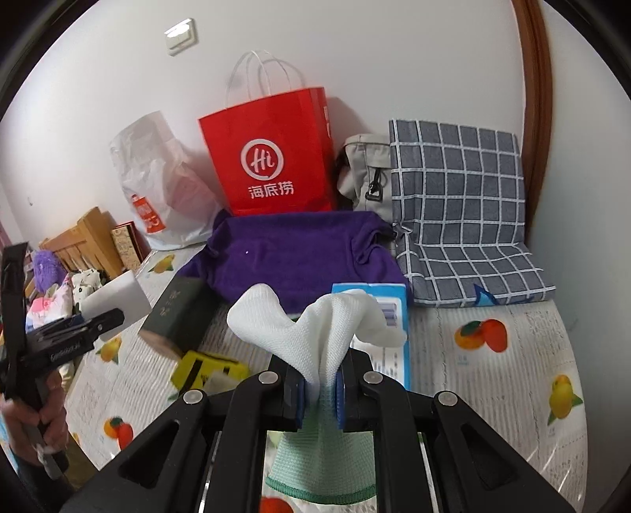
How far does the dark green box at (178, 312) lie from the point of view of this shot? About 29.2 centimeters from the camera.
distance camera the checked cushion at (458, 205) Roughly 34.9 centimeters.
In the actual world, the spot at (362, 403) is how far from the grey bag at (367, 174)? Approximately 42.4 centimeters.
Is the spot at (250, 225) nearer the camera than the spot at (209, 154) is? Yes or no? no
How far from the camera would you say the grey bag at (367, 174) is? Close to 42.6 centimeters.
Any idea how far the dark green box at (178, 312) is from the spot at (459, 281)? Estimated: 39.8 centimeters.
